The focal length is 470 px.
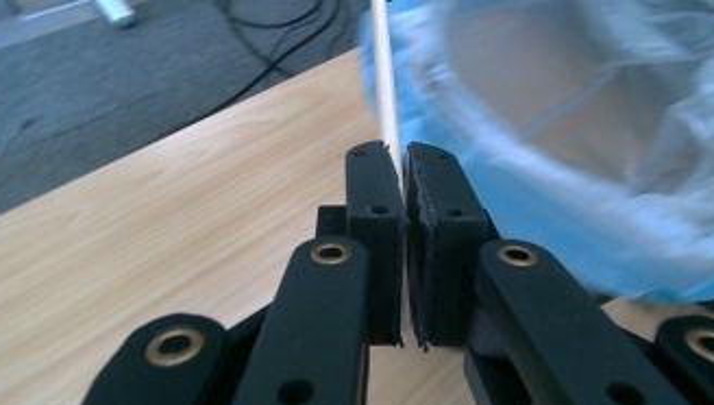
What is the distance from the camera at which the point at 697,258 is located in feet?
0.66

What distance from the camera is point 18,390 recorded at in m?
0.38

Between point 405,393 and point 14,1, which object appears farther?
point 14,1

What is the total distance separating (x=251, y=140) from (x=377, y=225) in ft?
1.57

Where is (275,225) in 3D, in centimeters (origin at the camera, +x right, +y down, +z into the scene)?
(-8.3, 2.3, 48.4)

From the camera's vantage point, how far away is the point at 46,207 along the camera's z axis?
467mm

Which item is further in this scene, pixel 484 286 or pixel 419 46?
pixel 419 46

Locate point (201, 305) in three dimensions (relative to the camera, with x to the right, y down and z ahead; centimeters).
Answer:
(-14.1, 9.4, 43.3)

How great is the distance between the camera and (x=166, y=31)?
4.949 feet

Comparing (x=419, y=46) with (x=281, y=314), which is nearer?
(x=281, y=314)

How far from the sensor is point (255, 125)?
55.1cm

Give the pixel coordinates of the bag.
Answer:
(625, 114)

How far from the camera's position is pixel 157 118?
1320 mm

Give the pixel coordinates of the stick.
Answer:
(379, 51)

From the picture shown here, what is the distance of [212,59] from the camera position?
146.4 cm

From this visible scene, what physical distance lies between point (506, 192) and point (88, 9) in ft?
5.64

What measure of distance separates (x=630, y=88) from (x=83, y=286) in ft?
1.57

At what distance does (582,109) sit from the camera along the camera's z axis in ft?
1.13

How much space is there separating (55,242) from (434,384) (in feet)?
1.23
